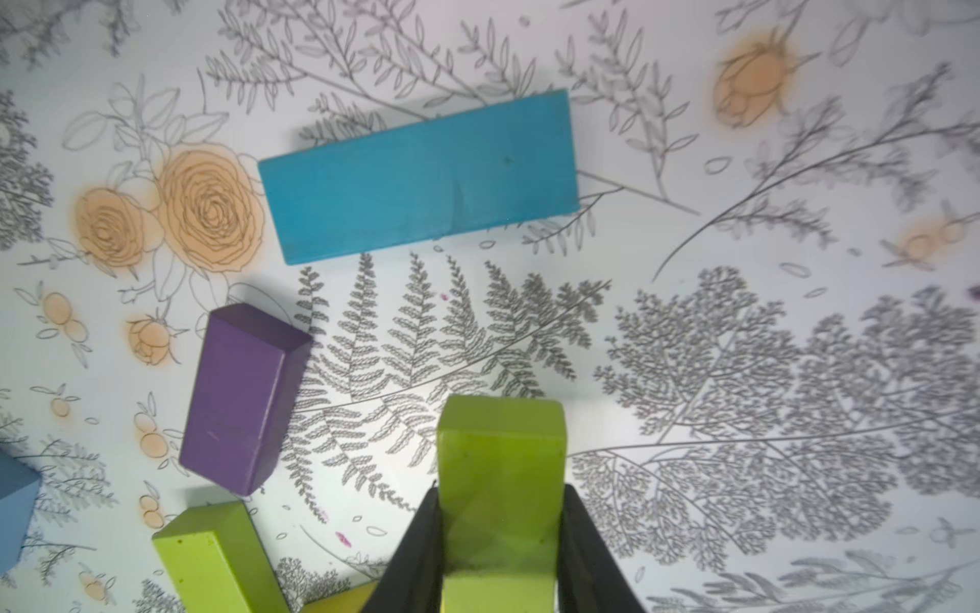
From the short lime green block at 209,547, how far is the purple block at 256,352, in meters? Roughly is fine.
It comes to 0.08 meters.
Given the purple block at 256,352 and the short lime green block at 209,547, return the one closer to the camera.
The purple block is closer to the camera.
